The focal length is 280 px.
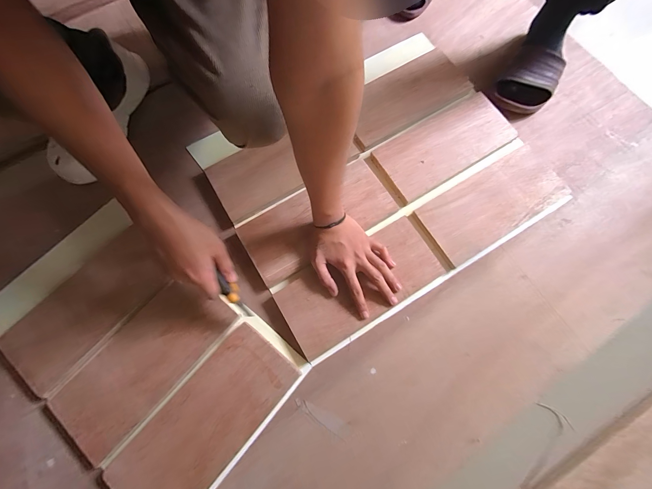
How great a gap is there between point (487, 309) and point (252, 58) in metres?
0.485

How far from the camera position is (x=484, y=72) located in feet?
1.877

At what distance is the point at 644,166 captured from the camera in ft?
1.751

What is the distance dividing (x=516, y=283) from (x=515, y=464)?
264 millimetres

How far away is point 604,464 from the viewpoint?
1.277 feet

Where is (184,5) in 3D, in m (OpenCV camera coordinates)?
(-0.141, -0.237, 0.280)

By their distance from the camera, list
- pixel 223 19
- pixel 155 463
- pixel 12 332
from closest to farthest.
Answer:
pixel 223 19, pixel 155 463, pixel 12 332

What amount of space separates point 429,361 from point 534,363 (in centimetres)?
16.5

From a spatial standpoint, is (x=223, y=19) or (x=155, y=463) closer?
(x=223, y=19)

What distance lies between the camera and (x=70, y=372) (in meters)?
0.413

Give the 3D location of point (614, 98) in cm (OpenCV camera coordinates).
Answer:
(59.5, -30.1, 58.0)

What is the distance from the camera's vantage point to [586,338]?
446 millimetres

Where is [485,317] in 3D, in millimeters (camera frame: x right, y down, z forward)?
(260, 120, 460)

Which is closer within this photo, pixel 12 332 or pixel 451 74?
pixel 12 332

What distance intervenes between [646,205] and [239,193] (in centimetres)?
72.5

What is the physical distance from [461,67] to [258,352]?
675 millimetres

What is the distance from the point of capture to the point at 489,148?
0.517m

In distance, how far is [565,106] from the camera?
0.574m

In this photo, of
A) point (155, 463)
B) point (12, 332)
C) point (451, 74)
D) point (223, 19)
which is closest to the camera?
point (223, 19)

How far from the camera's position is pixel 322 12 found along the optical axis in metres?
0.184

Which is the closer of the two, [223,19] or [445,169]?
[223,19]

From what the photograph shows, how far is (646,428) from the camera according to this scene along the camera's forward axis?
1.307 ft

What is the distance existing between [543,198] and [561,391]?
1.016ft
